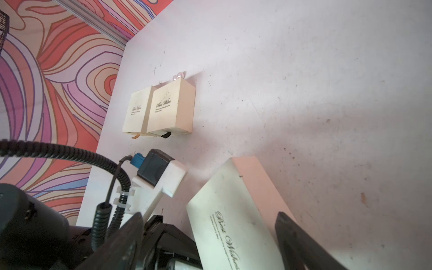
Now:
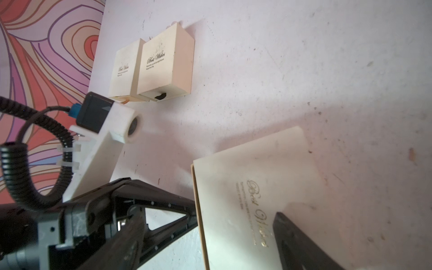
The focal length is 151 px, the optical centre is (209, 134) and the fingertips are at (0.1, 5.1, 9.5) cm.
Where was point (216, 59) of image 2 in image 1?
[212, 105]
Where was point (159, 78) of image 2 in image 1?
[165, 121]
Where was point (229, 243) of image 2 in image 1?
out of view
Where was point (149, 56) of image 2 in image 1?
[158, 101]
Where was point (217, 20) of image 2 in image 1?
[213, 74]
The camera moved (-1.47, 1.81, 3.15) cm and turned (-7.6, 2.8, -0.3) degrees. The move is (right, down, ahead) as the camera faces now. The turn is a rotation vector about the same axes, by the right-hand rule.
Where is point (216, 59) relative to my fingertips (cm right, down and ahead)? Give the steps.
Match in image 1: (212, 105)
Lens distortion: small, but non-square pixels can throw off triangulation
Estimated depth ≈ 19.6 cm
Right of the camera ≈ 1.0 cm
Down from the camera ≈ -9.1 cm
Offset = (right, down, depth) - fingertips = (1.0, -9.1, 19.6) - (0.1, 5.1, 9.5) = (0.9, -14.2, 10.1) cm
Is that point where the fingertips would close? no
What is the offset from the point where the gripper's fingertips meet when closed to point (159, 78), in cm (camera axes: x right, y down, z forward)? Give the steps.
Match in image 1: (165, 121)
Lens distortion: small, but non-square pixels can throw off triangulation
Estimated depth ≈ 20.4 cm
Right of the camera ≈ -6.7 cm
Down from the camera ≈ -7.1 cm
Offset = (right, down, depth) - fingertips = (-6.7, -7.1, 20.4) - (0.1, 5.1, 9.5) = (-6.8, -12.2, 10.9) cm
Is that point where the fingertips would close? no
